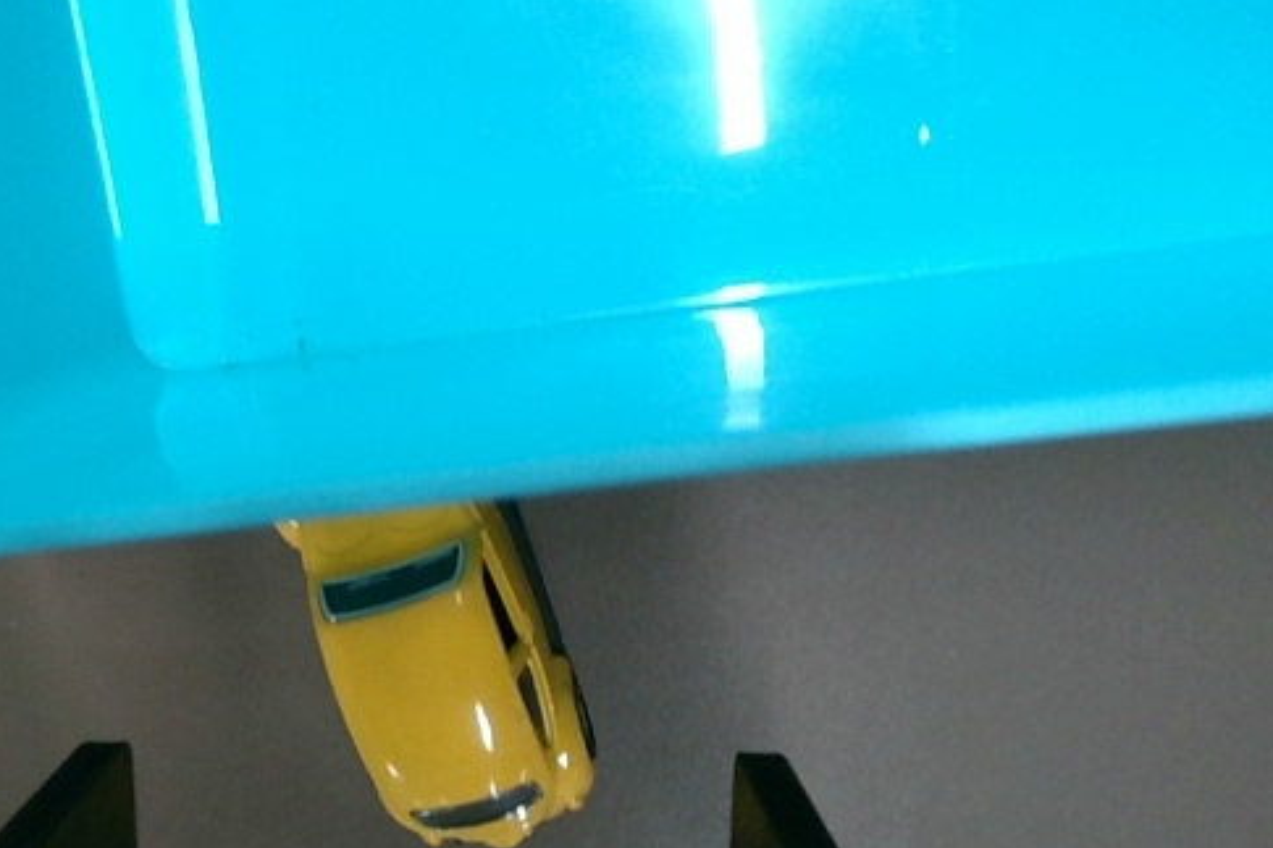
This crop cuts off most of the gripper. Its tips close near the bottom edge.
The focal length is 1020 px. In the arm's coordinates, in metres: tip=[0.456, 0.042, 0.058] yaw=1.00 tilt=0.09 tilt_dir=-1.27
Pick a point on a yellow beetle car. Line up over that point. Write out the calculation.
Yellow beetle car: pixel (447, 662)
Where the gripper would land: (456, 714)
Gap right in the image: about -0.001 m
Gap up in the image: about 0.010 m
Image right, in the arm's axes = (cos(yaw), sin(yaw)) = (cos(1.00), sin(1.00)) = (0.540, 0.841)
Image up, in the arm's axes = (-sin(yaw), cos(yaw)) = (-0.841, 0.540)
Move = gap right * image right + gap up * image up = -0.001 * (0.540, 0.841) + 0.010 * (-0.841, 0.540) = (-0.009, 0.005) m
Target = tip + move = (0.456, 0.042) + (-0.009, 0.005) = (0.447, 0.047) m
Distance to move = sqrt((-0.009)^2 + 0.005^2) = 0.010 m
Already lined up (within 0.02 m)? 0.010 < 0.02, so yes
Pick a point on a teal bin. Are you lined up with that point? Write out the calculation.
Teal bin: pixel (156, 156)
Where the gripper would land: (456, 714)
Gap right in the image: about -0.064 m
Gap up in the image: about 0.110 m
Image right, in the arm's axes = (cos(yaw), sin(yaw)) = (cos(1.00), sin(1.00)) = (0.540, 0.841)
Image up, in the arm's axes = (-sin(yaw), cos(yaw)) = (-0.841, 0.540)
Move = gap right * image right + gap up * image up = -0.064 * (0.540, 0.841) + 0.110 * (-0.841, 0.540) = (-0.127, 0.006) m
Target = tip + move = (0.456, 0.042) + (-0.127, 0.006) = (0.329, 0.048) m
Distance to move = sqrt((-0.127)^2 + 0.006^2) = 0.127 m
Lined up (within 0.02 m)? 0.127 >= 0.02, so no
